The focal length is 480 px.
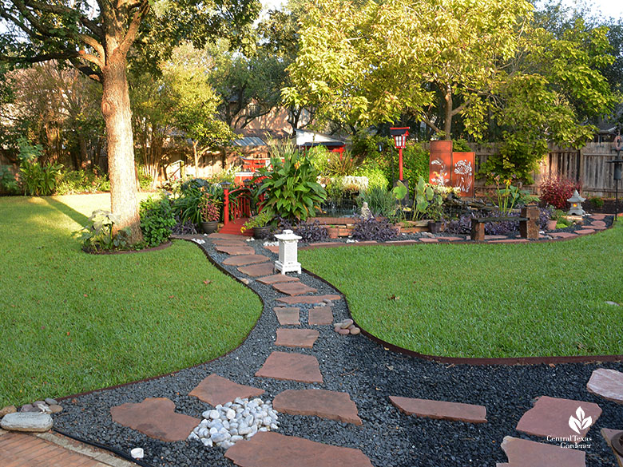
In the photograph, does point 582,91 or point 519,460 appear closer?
point 519,460

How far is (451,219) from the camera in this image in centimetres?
895

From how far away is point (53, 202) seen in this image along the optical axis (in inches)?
540

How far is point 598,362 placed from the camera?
3.24 m

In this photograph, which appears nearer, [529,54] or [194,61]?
[529,54]

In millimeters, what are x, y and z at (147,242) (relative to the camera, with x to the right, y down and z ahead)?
(-2575, 138, 7587)

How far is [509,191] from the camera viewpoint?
10.1m

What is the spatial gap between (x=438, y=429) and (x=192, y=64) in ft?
66.8

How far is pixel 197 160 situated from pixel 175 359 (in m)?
19.5

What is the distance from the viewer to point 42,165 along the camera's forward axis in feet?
56.0

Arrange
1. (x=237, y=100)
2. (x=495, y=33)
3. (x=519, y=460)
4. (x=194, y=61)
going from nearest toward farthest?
(x=519, y=460) → (x=495, y=33) → (x=194, y=61) → (x=237, y=100)

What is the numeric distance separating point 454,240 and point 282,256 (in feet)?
10.8

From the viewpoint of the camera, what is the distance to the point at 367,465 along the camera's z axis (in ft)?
7.42

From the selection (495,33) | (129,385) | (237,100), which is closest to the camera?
(129,385)

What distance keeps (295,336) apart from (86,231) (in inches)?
208

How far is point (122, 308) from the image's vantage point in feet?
15.1

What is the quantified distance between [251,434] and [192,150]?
2083 centimetres

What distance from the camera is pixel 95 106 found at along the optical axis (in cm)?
1739

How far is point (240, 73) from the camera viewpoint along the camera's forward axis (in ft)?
79.2

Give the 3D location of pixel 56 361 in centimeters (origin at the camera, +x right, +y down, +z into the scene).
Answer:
(-179, 89, 339)

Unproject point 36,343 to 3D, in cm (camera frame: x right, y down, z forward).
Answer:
(-211, 84, 371)

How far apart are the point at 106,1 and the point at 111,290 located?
449cm

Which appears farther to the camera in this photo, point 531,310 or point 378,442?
point 531,310
